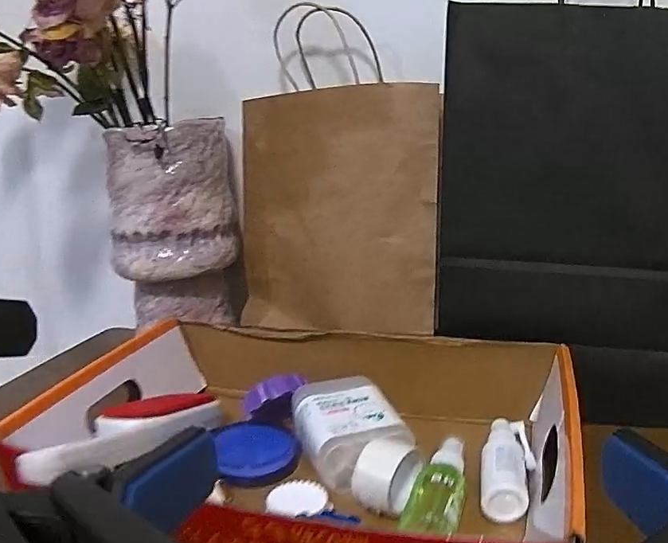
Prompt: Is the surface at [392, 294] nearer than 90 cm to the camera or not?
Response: Yes

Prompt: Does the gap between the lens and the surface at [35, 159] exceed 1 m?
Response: No

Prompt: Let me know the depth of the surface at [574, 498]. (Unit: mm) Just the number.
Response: 228

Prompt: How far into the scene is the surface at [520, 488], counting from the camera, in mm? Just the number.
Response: 308

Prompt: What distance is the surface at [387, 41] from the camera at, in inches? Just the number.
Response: 20.9

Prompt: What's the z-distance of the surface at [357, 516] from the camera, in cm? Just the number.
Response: 32.1

